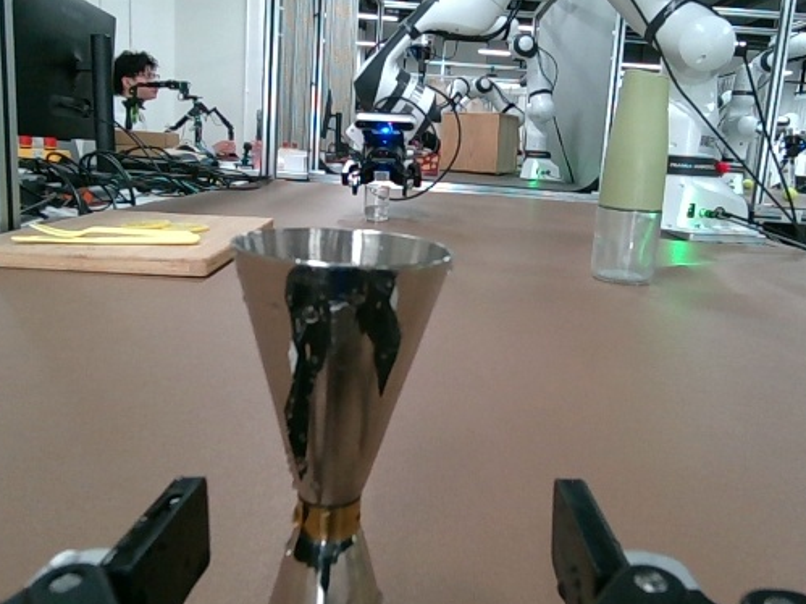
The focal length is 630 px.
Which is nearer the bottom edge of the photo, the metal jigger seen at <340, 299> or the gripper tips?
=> the gripper tips
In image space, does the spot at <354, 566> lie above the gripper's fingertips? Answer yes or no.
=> no
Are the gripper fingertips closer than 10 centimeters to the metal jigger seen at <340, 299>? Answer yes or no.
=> yes
